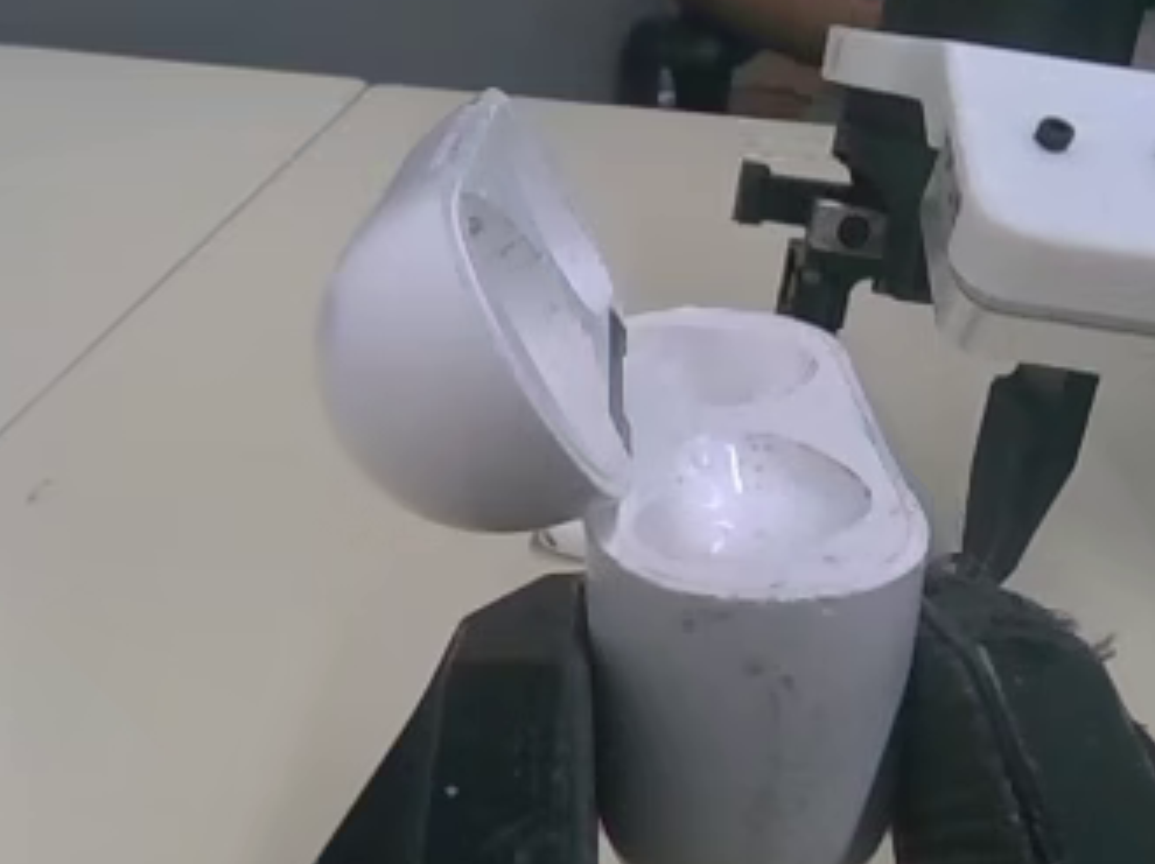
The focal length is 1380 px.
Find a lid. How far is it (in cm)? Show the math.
Position in the image: (467, 341)
Edges: (385, 192), (565, 520)
Apparent size = √((565 - 385)² + (520 - 192)²) = 374 px
True size ≈ 2.2 cm
Distance = focal length · true size / apparent size = 1380 · 2.2 / 374 = 8.1 cm
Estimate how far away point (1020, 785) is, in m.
0.07
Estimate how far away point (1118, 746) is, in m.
0.07
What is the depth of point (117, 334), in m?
0.39
